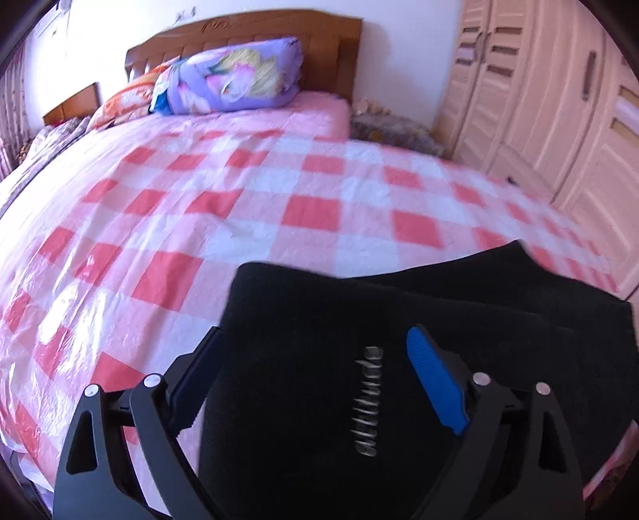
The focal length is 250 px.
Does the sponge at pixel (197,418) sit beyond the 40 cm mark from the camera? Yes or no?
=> I can't tell, because I don't see any sponge.
Distance of the rolled purple flowered quilt from the lens? A rough figure will do.
=> Its depth is about 74 cm.
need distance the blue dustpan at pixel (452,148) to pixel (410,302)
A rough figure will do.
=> The camera can't see the blue dustpan from here.
